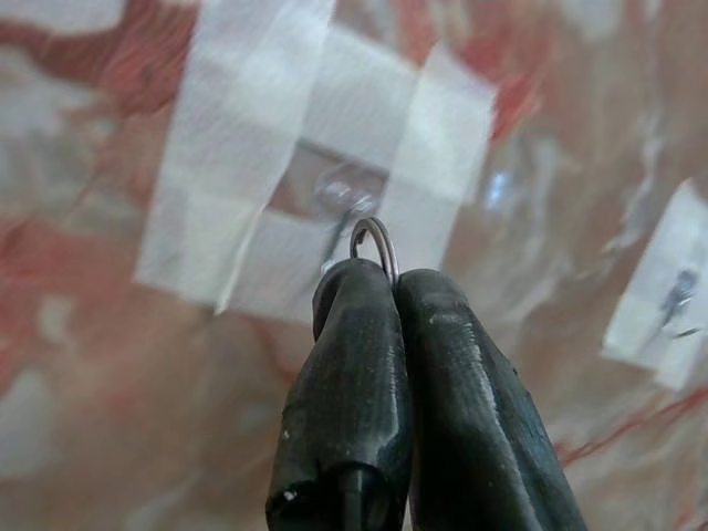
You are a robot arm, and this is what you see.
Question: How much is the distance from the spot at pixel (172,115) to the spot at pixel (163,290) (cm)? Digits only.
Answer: 5.0

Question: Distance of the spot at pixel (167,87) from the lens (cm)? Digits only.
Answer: 11.6

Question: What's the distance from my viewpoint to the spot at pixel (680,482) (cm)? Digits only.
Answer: 34.0

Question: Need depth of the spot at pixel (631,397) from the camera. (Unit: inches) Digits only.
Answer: 10.9

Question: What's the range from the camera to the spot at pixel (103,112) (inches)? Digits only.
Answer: 4.4

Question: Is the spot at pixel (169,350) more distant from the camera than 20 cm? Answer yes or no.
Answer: no

